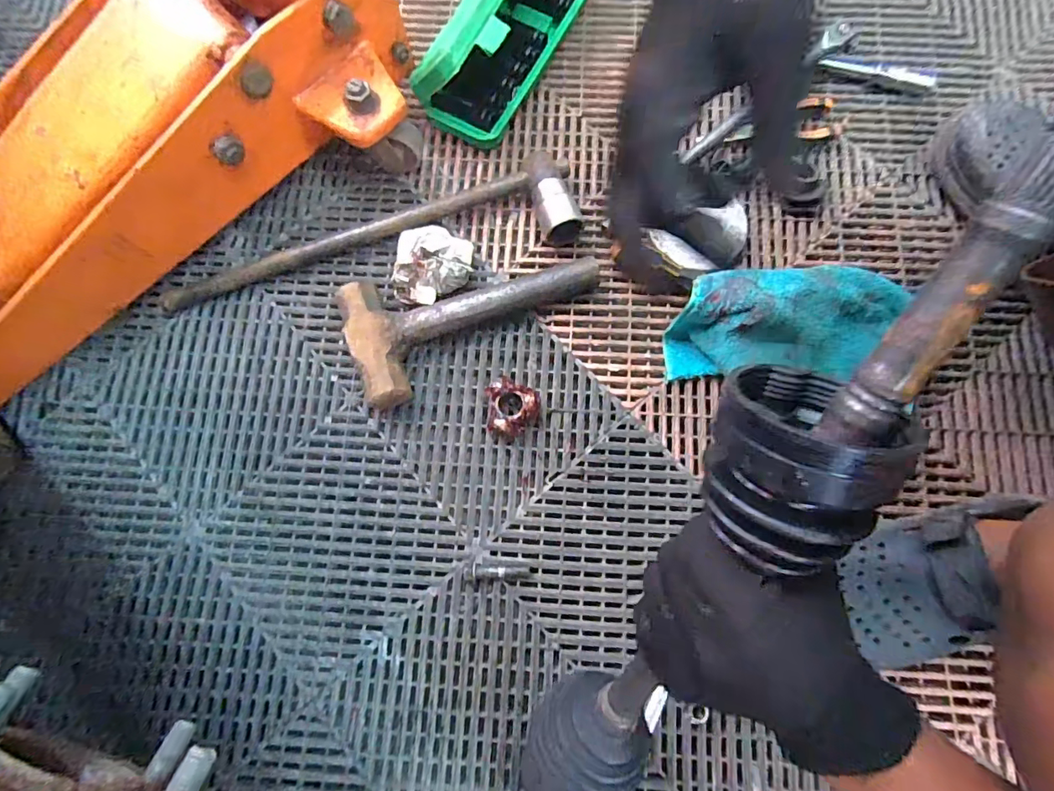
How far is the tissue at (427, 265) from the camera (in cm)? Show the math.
Edge pixels: (392, 269), (472, 269)
Actual span ≈ 8.2 cm
Span in pixels = 472 - 392 = 80 px
Focal length ≈ 500 px
Distance from the camera = focal length × actual span / span in pixels = 500 × 8.2 / 80 = 51.2 cm
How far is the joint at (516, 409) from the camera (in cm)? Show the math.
Edge pixels: (507, 377), (508, 443)
Actual span ≈ 6.6 cm
Span in pixels = √((508 - 507)² + (443 - 377)²) = 66 px
Distance from the camera = focal length × actual span / span in pixels = 500 × 6.6 / 66 = 50.0 cm
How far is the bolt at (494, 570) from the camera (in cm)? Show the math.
Edge pixels: (465, 572), (531, 573)
Actual span ≈ 6.2 cm
Span in pixels = √((531 - 465)² + (573 - 572)²) = 66 px
Distance from the camera = focal length × actual span / span in pixels = 500 × 6.2 / 66 = 47.0 cm
